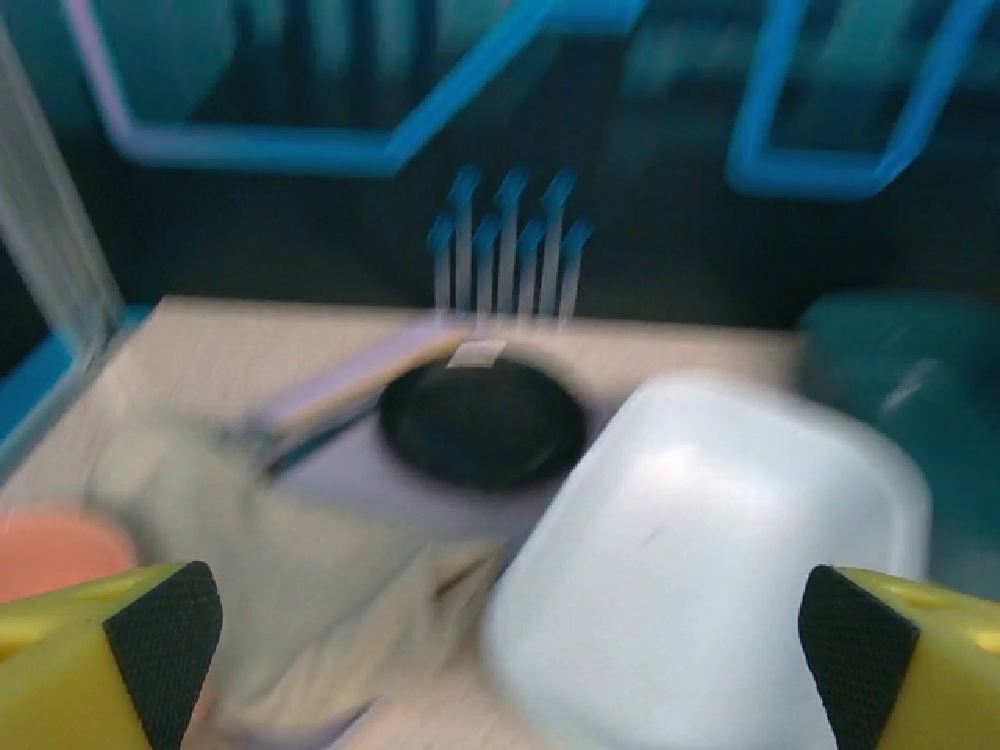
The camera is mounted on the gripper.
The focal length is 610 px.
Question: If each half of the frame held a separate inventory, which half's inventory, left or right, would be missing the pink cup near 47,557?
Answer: right

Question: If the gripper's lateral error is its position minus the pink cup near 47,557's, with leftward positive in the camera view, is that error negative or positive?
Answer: negative

